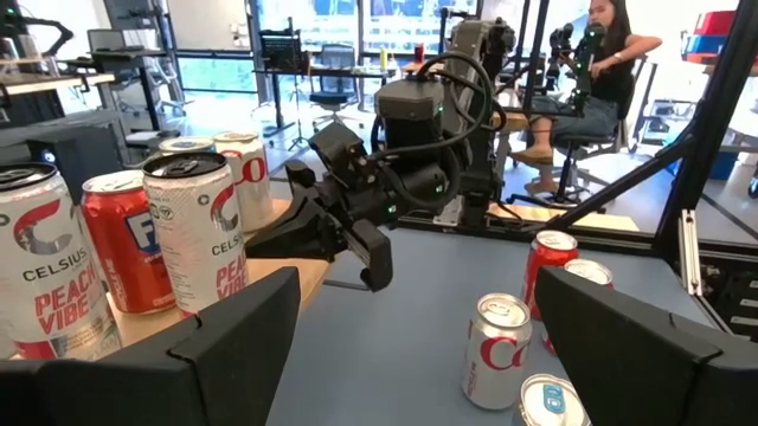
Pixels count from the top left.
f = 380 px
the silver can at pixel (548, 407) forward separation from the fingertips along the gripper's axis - 13 cm
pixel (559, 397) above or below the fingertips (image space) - below
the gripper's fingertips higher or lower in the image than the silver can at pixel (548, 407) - higher
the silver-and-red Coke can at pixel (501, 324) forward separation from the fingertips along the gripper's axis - 24 cm
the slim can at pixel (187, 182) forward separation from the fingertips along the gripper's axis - 17 cm
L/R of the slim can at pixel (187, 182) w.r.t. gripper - left
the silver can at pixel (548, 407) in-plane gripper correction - 12 cm to the right and 18 cm down
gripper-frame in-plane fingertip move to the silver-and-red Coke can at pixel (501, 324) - 11 cm to the right and 18 cm down
